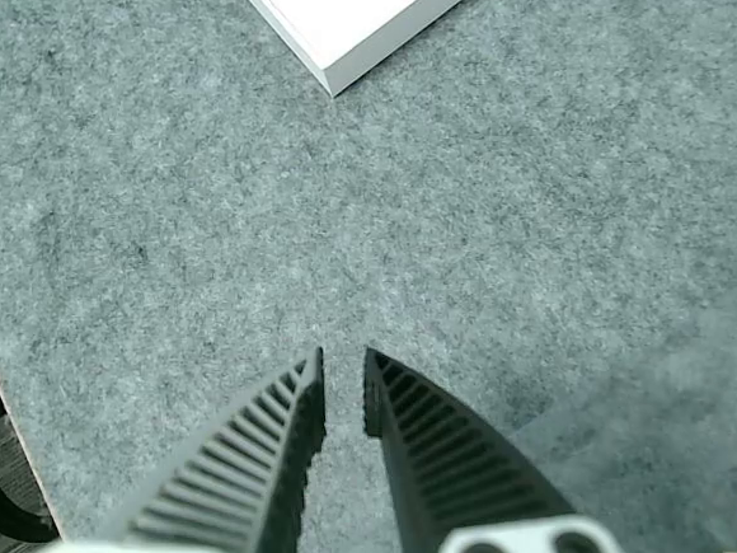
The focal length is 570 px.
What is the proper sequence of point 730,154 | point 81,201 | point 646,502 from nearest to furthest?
point 646,502
point 730,154
point 81,201

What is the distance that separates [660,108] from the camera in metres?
0.223

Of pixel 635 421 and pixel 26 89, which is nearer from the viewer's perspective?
pixel 635 421

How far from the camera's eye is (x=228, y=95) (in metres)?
0.250

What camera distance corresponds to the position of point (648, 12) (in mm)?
232

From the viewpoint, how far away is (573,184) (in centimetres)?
22.2

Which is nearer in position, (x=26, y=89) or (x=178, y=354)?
(x=178, y=354)

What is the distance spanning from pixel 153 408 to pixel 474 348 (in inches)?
4.96

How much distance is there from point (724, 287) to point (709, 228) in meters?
0.023

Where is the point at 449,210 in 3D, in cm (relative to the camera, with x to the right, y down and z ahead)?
(3.2, -2.6, 22.6)

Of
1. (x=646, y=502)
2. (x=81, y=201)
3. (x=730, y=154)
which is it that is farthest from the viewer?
(x=81, y=201)

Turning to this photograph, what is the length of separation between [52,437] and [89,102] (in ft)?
0.474

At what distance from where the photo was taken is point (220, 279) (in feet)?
0.764

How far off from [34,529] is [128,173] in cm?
57.1

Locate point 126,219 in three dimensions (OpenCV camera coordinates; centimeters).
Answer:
(-10.2, -2.4, 24.4)

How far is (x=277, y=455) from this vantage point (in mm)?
95

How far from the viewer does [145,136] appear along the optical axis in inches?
9.88

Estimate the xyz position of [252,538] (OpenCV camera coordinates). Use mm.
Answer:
(-16, 36, 79)

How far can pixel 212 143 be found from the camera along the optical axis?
24.6 cm

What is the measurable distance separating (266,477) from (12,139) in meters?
0.240

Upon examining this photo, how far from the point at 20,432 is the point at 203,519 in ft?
0.610

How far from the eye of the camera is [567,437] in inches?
7.98

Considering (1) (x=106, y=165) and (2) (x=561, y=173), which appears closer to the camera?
(2) (x=561, y=173)
